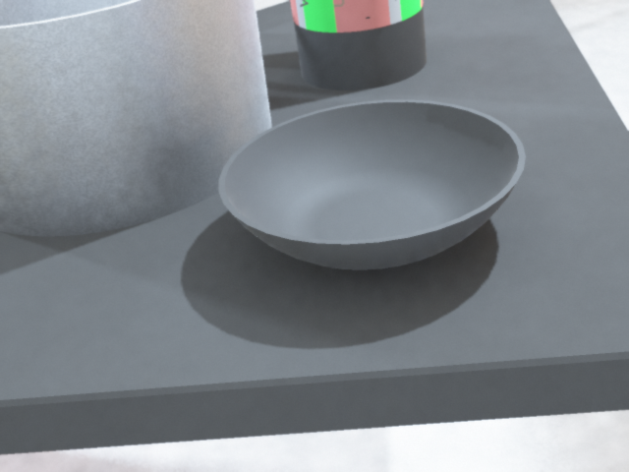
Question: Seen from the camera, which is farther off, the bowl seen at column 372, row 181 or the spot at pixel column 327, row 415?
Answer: Farther: the bowl seen at column 372, row 181

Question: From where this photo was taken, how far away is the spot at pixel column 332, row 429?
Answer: About 37.6 cm from the camera.

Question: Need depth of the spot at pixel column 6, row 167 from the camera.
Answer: About 47.1 cm from the camera.

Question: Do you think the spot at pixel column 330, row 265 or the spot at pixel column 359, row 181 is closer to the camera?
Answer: The spot at pixel column 330, row 265 is nearer the lens.

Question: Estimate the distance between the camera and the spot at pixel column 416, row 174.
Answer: Roughly 47.9 cm.

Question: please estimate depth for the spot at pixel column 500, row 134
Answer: About 44.7 cm from the camera.

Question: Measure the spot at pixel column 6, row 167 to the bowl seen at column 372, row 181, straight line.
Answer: Best guess: 18.9 cm.

